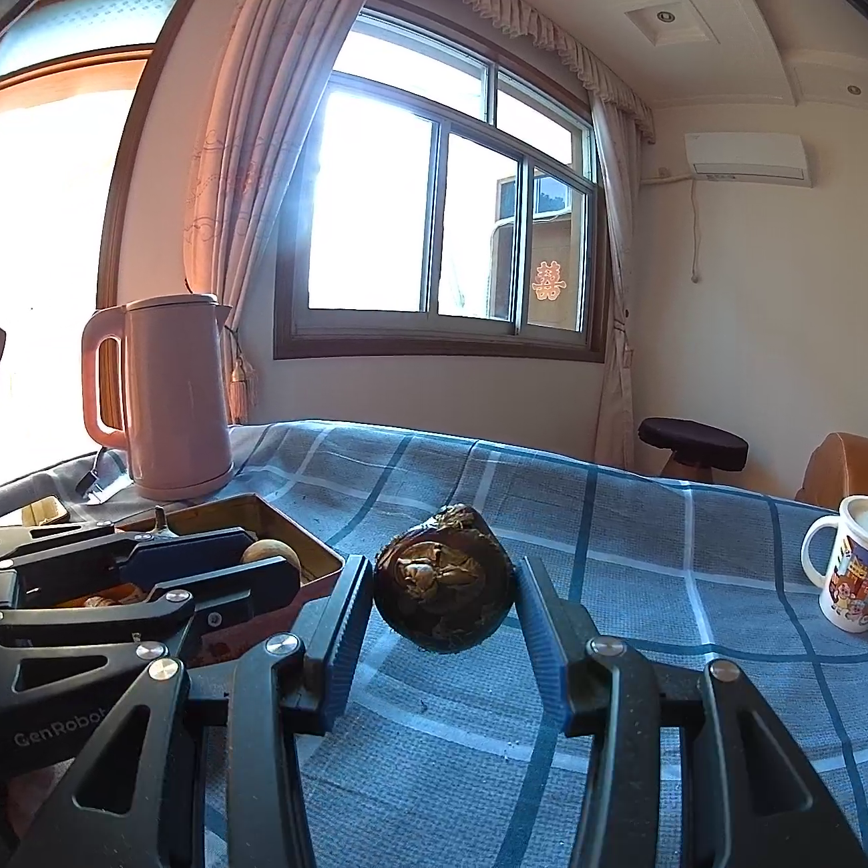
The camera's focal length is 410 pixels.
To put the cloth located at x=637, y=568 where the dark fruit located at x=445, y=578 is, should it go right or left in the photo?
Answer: Left
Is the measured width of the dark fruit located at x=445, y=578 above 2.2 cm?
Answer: Yes
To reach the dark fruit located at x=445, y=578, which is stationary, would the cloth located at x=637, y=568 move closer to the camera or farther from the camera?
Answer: Closer
